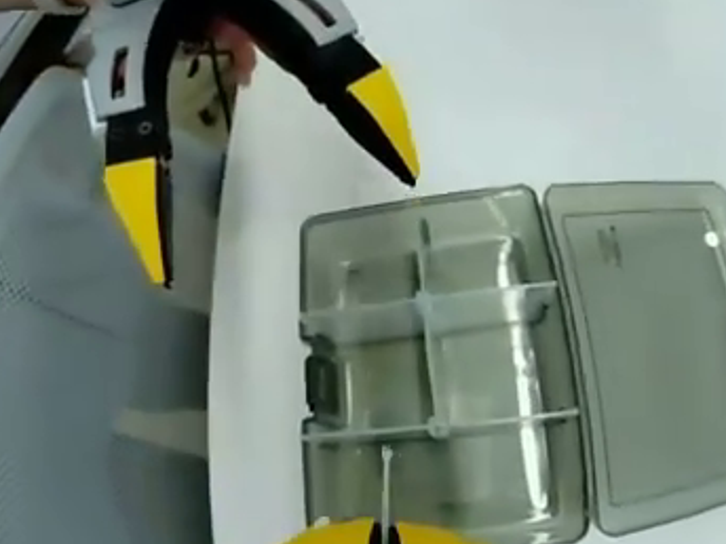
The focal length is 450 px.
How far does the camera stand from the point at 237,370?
0.251m

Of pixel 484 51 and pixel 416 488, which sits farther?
pixel 484 51

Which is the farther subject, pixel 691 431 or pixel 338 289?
pixel 338 289

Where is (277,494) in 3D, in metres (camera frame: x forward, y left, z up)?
(0.215, 0.047, -0.118)

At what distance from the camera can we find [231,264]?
11.10 inches

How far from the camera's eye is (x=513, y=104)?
27.7 centimetres

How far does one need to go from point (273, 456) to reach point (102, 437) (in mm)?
122

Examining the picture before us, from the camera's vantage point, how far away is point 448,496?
192 mm

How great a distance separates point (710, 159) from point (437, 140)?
18.8 centimetres

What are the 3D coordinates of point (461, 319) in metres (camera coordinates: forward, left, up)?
(0.225, -0.050, -0.024)

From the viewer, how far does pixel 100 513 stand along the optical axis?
0.216 metres

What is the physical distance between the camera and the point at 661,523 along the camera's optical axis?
13.3cm

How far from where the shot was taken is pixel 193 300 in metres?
0.304

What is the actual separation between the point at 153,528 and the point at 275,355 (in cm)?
15.1

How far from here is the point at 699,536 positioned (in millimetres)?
148

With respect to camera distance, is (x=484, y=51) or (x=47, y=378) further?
(x=484, y=51)

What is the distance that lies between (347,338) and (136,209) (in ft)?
0.414

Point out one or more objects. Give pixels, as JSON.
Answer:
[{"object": "thin clear divider", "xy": [383, 479]}]
